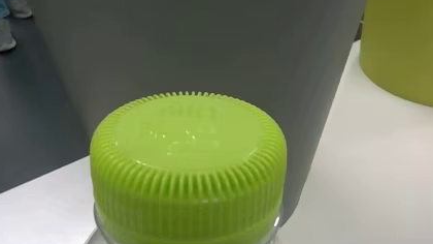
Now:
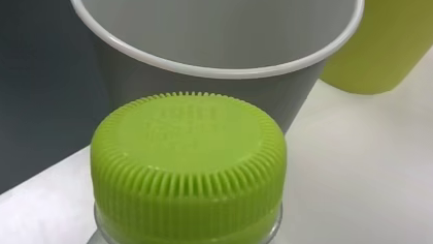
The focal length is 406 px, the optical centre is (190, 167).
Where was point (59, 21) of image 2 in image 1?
hidden
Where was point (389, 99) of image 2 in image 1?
out of view
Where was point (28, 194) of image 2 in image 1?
out of view
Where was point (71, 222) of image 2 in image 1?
out of view
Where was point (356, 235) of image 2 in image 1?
out of view
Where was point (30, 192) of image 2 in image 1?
out of view
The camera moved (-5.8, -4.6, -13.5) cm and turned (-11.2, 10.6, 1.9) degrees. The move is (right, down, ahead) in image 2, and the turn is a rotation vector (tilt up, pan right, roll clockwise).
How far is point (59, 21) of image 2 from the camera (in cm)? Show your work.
Match in image 1: hidden, so can't triangulate
Depth ≈ 170.3 cm
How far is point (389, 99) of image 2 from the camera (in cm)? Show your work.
Match in image 1: out of view, so can't triangulate
Depth ≈ 54.5 cm
